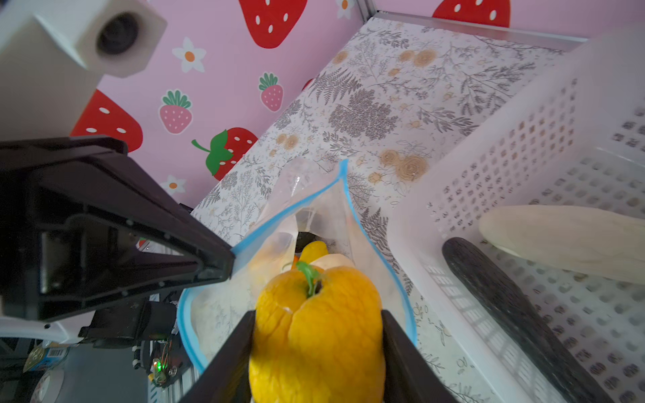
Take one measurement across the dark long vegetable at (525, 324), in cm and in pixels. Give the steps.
Physical size ≈ 2.9 cm
Edges: (511, 337), (537, 314)
Apparent size = √((537 − 511)² + (337 − 314)²) = 35 px
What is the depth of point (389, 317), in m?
0.087
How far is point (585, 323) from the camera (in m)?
0.200
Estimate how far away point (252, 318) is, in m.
0.089
